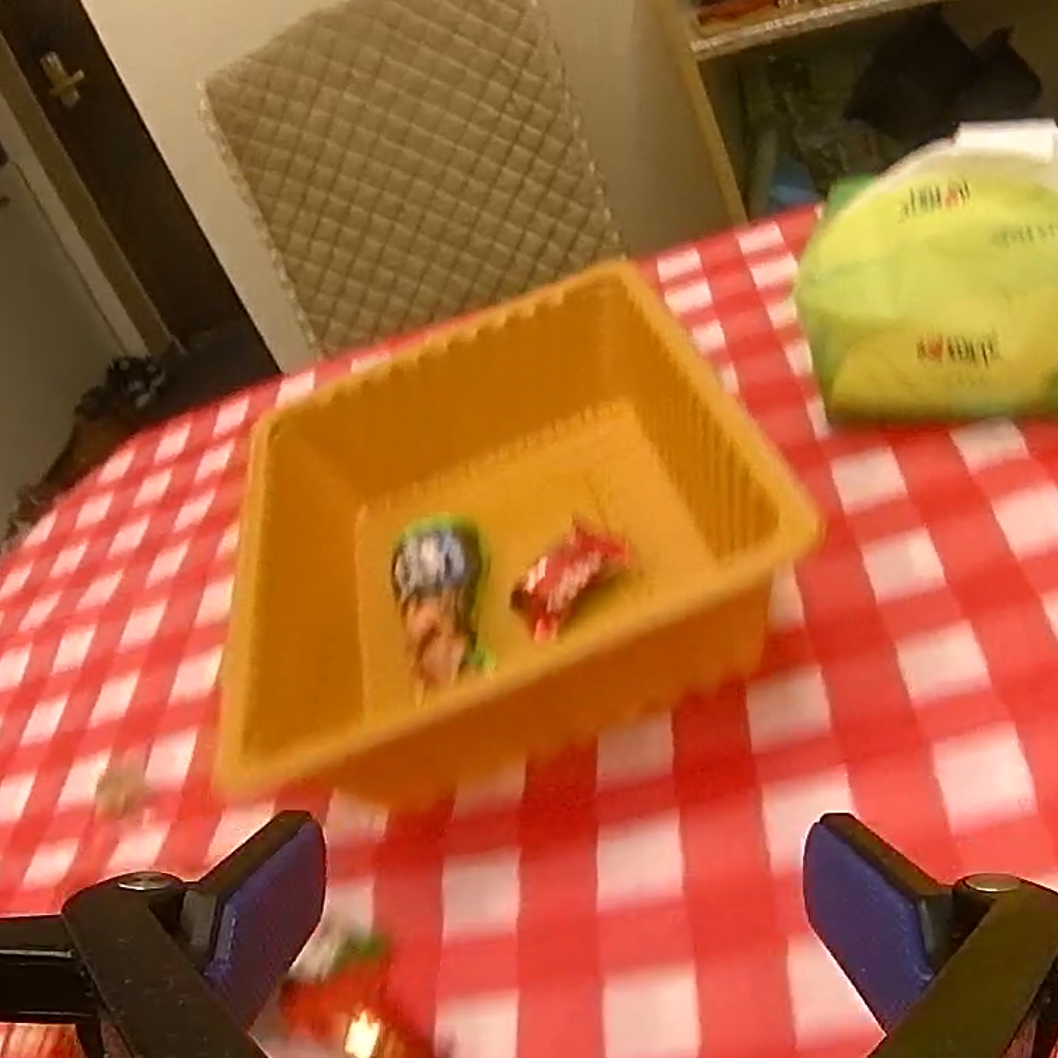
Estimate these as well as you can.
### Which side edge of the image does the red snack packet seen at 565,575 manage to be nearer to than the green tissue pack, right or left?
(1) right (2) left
2

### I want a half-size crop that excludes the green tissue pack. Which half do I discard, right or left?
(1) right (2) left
1

